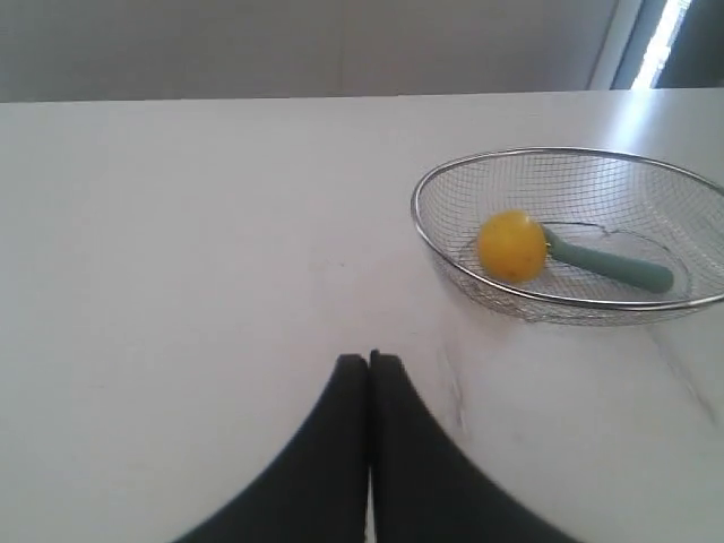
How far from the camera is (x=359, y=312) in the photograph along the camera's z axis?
17.51 inches

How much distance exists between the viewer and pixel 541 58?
1084mm

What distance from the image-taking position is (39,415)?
1.144 ft

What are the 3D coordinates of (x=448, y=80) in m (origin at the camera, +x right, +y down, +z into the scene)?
(0.167, -0.312, 1.053)

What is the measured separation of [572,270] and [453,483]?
0.463 meters

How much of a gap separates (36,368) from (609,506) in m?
0.372

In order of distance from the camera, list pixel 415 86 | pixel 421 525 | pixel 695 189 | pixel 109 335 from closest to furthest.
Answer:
pixel 421 525 < pixel 109 335 < pixel 695 189 < pixel 415 86

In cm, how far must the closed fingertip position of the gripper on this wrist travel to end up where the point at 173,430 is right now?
26.8

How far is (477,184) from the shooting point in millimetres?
570

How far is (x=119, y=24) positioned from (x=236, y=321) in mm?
647

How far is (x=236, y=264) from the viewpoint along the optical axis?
48.4 cm

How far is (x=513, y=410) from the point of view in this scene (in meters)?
0.378

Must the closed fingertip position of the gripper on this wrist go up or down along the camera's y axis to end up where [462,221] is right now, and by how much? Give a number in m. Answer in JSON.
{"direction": "up", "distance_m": 0.057}

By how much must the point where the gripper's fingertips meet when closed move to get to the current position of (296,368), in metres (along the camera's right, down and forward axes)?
(-0.046, 0.054, 0.274)

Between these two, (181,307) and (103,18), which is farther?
(103,18)

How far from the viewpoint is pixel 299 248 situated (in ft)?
1.666

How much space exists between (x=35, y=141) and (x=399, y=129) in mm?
433

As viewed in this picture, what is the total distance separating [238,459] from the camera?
33.3cm

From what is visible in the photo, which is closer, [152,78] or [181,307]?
[181,307]

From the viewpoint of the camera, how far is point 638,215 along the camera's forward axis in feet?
1.841

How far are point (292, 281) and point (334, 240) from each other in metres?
0.071

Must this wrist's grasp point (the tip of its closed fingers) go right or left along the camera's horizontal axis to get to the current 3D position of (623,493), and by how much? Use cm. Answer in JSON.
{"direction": "right", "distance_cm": 15.4}

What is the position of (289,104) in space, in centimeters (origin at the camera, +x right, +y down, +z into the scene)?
(-9.9, -19.8, 77.9)

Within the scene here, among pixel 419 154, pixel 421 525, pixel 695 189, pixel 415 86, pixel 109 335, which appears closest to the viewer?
pixel 421 525

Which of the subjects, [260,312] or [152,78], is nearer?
[260,312]

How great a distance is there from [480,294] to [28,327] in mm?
343

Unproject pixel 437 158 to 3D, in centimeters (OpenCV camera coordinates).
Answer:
(9.3, -10.6, 67.4)
